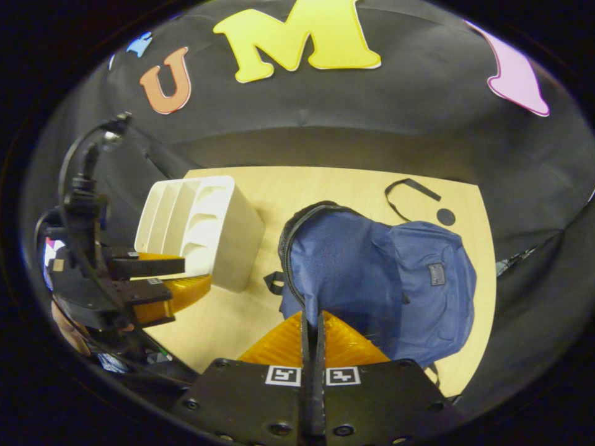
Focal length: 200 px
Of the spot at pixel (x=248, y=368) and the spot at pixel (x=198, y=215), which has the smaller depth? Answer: the spot at pixel (x=248, y=368)
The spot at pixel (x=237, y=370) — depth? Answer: roughly 5.9 centimeters
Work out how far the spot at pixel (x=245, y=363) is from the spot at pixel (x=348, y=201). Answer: roughly 49.1 centimeters
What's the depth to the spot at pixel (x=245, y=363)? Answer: roughly 6.4 centimeters
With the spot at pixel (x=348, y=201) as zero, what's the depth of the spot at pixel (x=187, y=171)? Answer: roughly 34.4 centimeters
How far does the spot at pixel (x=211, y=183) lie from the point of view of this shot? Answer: roughly 40.5 centimeters
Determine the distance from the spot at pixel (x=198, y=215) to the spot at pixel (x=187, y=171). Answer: roughly 63.2 centimeters
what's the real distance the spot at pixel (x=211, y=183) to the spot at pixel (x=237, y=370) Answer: roughly 41.9 centimeters
